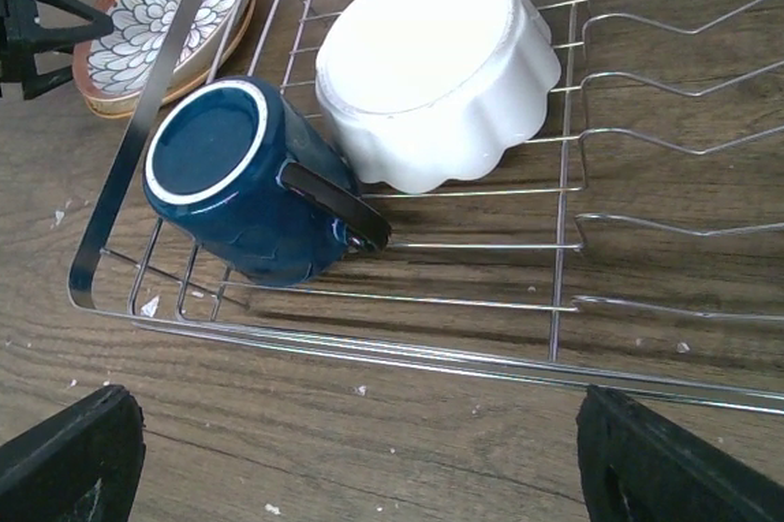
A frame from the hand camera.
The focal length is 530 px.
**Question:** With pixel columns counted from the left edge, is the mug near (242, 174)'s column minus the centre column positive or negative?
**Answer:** negative

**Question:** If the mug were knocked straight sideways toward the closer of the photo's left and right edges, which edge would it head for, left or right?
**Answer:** left

